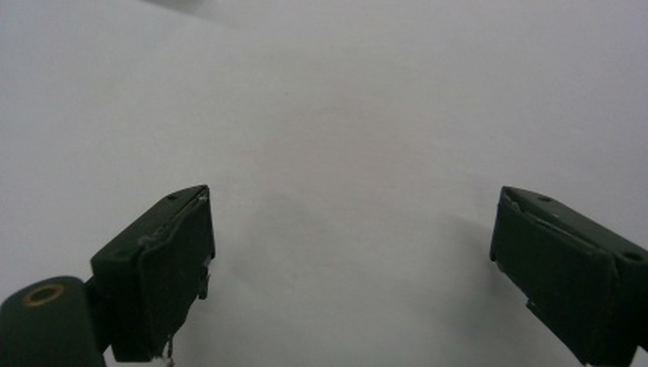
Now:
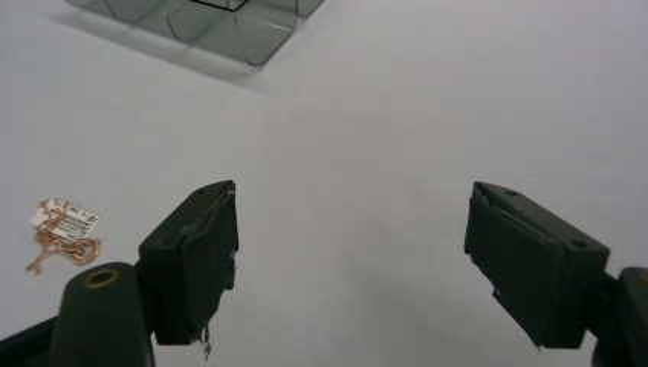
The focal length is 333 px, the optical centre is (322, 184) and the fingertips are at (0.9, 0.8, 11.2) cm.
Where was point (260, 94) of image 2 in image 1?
[213, 23]
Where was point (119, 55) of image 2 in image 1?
out of view
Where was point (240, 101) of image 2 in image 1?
[187, 34]
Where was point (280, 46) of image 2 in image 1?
out of view
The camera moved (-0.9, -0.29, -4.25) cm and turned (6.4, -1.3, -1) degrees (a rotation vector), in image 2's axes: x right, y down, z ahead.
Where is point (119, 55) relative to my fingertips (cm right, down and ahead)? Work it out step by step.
In image 1: out of view, so can't triangulate
Depth by eye: about 23.8 cm
Right of the camera: about -14.7 cm
Down from the camera: about -9.3 cm
Offset = (right, down, depth) - fingertips = (-14.7, -9.3, 23.8) - (0.9, 0.8, 11.2) = (-15.6, -10.1, 12.6) cm
Between the fingers? no
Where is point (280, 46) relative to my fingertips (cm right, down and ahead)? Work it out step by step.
In image 1: out of view, so can't triangulate
Depth by eye: about 23.2 cm
Right of the camera = (x - centre x) * depth / focal length = (280 - 322) * 23.2 / 333 = -2.9 cm
Down from the camera = (y - centre y) * depth / focal length = (46 - 184) * 23.2 / 333 = -9.6 cm
Offset = (right, down, depth) - fingertips = (-2.9, -9.6, 23.2) - (0.9, 0.8, 11.2) = (-3.8, -10.4, 12.0) cm
Between the fingers? no
